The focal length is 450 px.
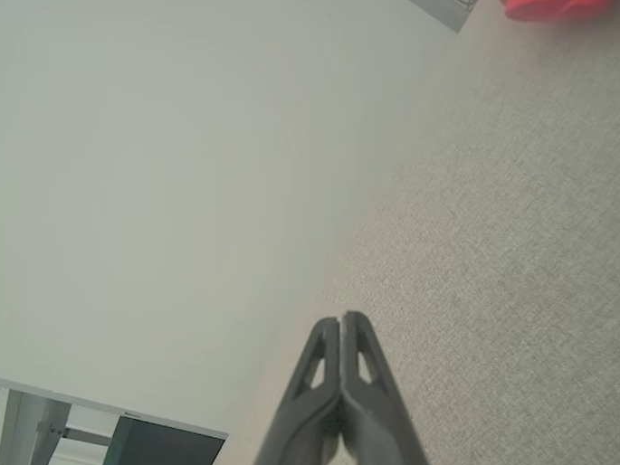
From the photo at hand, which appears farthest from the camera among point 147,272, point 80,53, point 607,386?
point 147,272

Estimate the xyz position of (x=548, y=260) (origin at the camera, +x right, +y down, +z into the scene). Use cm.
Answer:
(10.5, 1.2, 19.0)

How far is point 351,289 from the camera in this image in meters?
0.392

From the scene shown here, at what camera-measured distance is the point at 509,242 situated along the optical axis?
0.218 metres

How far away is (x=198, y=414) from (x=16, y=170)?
0.602 m

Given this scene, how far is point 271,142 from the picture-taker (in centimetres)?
74.1

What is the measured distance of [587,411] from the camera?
0.146 meters

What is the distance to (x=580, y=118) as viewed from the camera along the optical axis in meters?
0.211

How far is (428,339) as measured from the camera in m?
0.245

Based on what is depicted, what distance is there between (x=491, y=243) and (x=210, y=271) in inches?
26.27

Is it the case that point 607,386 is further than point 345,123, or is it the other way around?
point 345,123

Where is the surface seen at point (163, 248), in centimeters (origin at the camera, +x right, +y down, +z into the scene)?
(-26.0, 3.0, 81.2)

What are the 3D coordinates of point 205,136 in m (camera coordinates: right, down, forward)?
(-0.163, -0.148, 0.735)

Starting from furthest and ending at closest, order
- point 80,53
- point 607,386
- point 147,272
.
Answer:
point 147,272 → point 80,53 → point 607,386

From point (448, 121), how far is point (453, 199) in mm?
92

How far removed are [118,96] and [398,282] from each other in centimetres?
57.7

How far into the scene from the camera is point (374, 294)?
1.116 feet

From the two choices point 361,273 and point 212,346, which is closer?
point 361,273

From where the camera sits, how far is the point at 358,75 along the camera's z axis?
703 millimetres

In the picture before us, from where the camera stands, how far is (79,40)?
0.674 m

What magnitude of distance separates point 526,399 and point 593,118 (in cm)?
13.2

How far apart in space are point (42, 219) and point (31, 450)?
652mm
